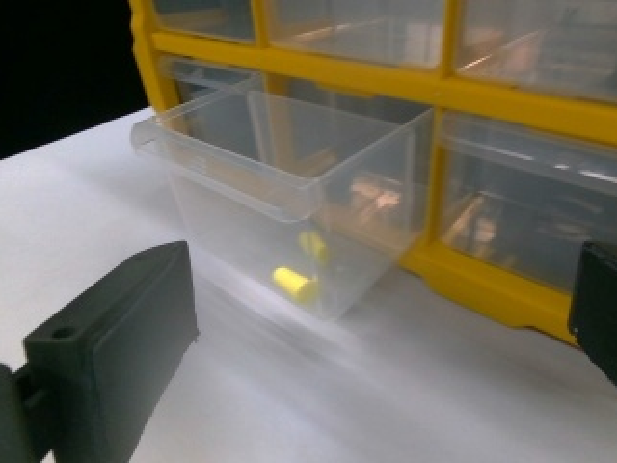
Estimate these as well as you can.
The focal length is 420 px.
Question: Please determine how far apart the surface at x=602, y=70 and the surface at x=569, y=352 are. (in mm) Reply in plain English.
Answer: The distance is about 132 mm.

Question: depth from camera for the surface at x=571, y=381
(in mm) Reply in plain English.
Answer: 184 mm.

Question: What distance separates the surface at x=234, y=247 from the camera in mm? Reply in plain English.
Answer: The camera is 224 mm from the surface at x=234, y=247.

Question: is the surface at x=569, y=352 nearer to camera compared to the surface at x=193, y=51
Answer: Yes.

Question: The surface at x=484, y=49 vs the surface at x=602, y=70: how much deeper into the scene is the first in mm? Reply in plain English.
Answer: 26 mm more distance.

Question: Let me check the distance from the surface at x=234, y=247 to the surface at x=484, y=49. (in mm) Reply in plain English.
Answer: I'd say 151 mm.

